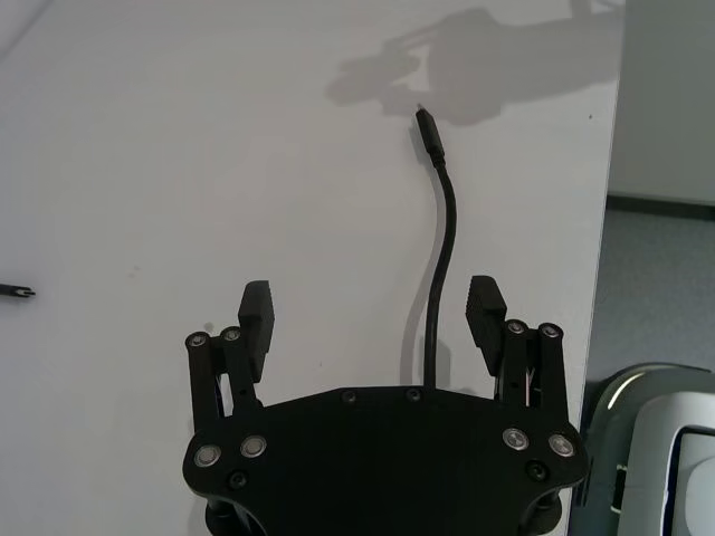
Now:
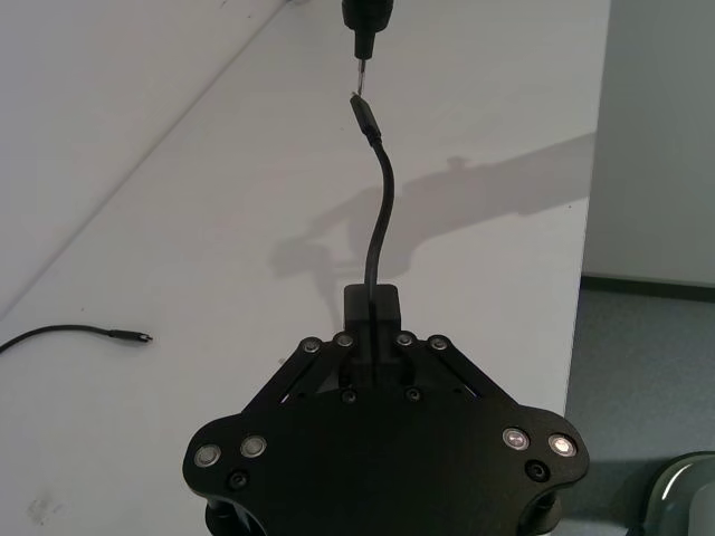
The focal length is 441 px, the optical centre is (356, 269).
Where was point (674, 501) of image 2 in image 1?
[620, 412]
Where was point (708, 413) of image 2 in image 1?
[655, 324]
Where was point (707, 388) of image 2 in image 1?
[657, 300]
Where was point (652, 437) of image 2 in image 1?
[603, 349]
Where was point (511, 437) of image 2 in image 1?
on the gripper
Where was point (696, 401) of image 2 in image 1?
[645, 313]
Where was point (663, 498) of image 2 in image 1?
[608, 408]
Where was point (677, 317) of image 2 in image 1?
[635, 231]
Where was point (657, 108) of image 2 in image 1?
out of view
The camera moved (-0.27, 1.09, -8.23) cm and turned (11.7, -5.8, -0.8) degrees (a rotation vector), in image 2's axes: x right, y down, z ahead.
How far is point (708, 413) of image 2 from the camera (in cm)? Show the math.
In image 1: (655, 324)
Lens distortion: small
Corrected for the turn = (655, 324) rotated by (-11.7, 5.8, 0.8) degrees = (742, 433)
Parallax in x = 742 − 708 = 34 px
Pixels from centre = 742 − 356 = 386 px
Depth = (focal length × move right − pixels from centre × move ahead) / parallax = (441 × (-0.27) − 386 × (-8.23)) / 34 = (-119.07 − (-3176.78)) / 34 = 3057.71 / 34 = 89.9 cm
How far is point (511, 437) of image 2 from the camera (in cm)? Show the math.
In image 1: it moves with the camera, so can't triangulate
Estimated depth ≈ 11.1 cm
